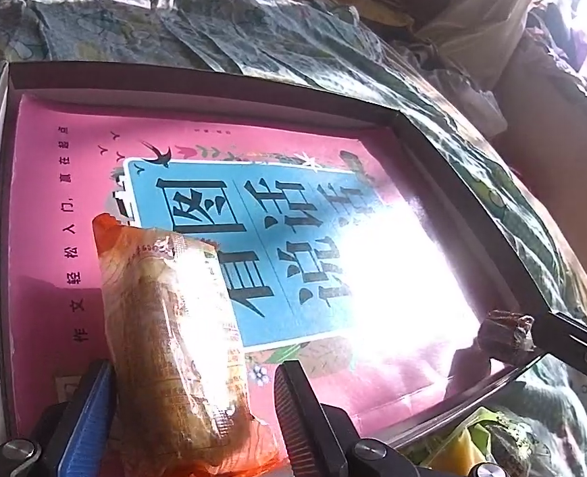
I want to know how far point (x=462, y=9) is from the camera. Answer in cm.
151.5 cm
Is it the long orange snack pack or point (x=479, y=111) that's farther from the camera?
point (x=479, y=111)
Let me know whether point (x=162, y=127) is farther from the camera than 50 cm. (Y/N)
N
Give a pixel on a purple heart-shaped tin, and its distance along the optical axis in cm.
not in frame
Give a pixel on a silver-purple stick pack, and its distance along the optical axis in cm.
no silver-purple stick pack in this image
